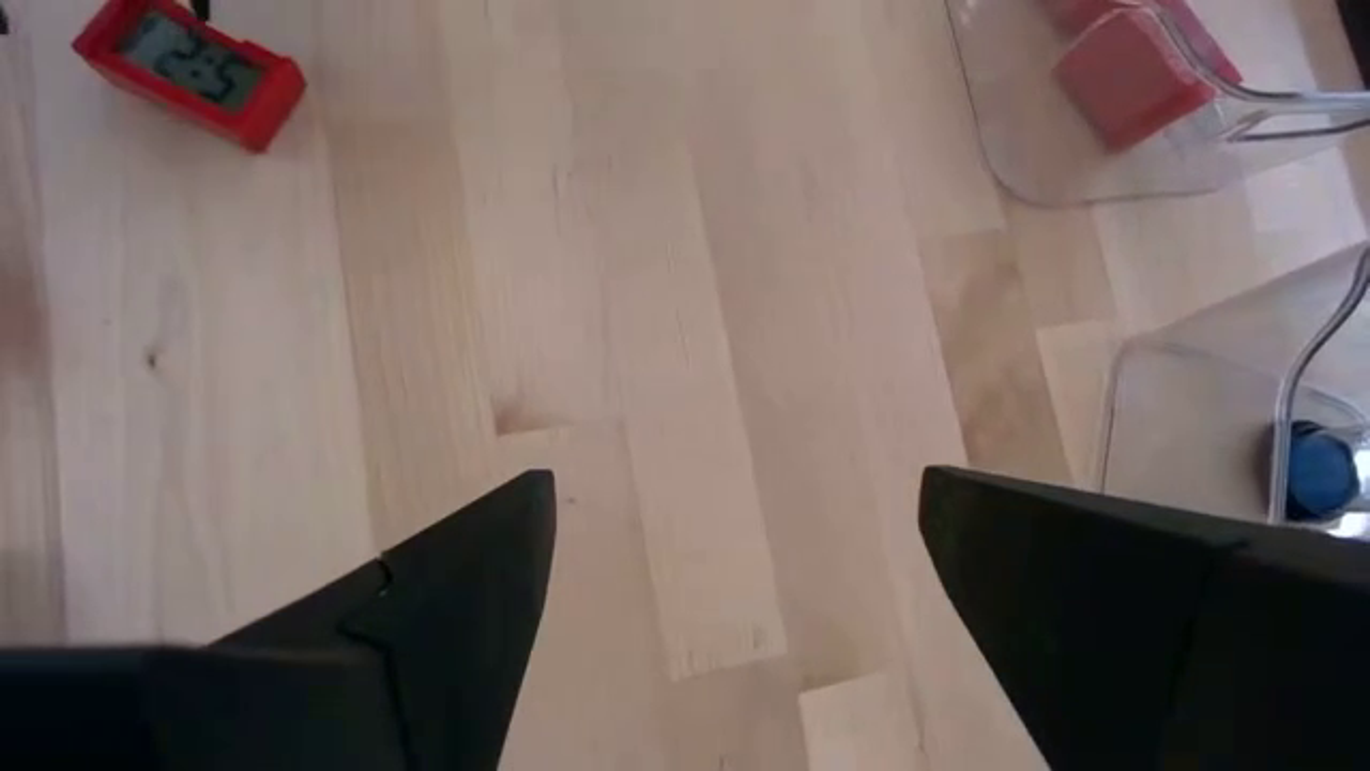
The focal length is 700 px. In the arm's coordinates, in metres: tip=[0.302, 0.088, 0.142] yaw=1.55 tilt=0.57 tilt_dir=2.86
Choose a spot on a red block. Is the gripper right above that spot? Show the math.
Red block: at (1129, 82)
Going straight down, the gripper lands at: (643, 512)
Error right in the image ~ 0.214 m
Error up in the image ~ 0.189 m
Image right, in the arm's axes = (cos(yaw), sin(yaw)) = (cos(1.55), sin(1.55)) = (0.021, 1.000)
Image up, in the arm's axes = (-sin(yaw), cos(yaw)) = (-1.000, 0.021)
Move = error right * image right + error up * image up = 0.214 * (0.021, 1.000) + 0.189 * (-1.000, 0.021) = (-0.185, 0.218) m
Target = tip + move = (0.302, 0.088) + (-0.185, 0.218) = (0.117, 0.306) m
Distance to move = sqrt((-0.185)**2 + 0.218**2) = 0.286 m
Lined up (within 0.02 m)? 0.286 >= 0.02, so no
